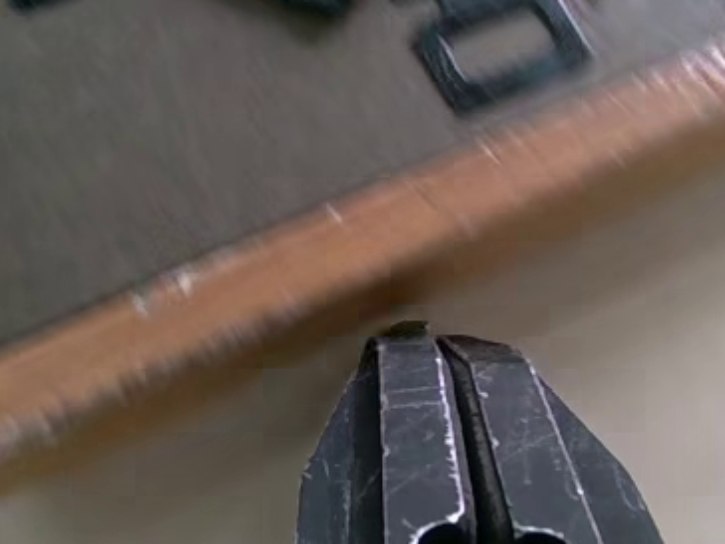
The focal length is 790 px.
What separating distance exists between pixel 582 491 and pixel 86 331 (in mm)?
58

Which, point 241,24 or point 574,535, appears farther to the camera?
point 241,24

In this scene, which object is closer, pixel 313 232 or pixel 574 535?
pixel 574 535

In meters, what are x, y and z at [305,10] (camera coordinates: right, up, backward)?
(-0.008, 0.035, -0.109)

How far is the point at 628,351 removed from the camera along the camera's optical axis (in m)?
0.115

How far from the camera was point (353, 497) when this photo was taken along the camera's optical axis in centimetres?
6.7

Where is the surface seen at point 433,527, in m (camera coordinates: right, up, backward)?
(0.006, -0.021, -0.062)

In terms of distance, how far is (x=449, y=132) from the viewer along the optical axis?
0.335 feet

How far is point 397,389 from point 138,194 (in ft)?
0.141

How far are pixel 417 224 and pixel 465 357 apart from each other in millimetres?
19

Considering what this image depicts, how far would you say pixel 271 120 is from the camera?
10.3 centimetres

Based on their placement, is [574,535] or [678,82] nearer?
[574,535]

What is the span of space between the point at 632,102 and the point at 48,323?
78 millimetres

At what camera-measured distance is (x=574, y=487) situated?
2.61 inches

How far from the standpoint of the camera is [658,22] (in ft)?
0.353

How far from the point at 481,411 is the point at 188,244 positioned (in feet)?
0.138

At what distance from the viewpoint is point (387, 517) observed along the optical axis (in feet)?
0.207

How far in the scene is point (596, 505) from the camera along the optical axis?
0.064 metres

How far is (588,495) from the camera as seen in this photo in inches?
2.57

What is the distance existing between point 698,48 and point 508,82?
0.084ft

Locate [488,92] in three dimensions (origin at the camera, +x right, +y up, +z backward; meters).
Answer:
(0.017, 0.023, -0.105)
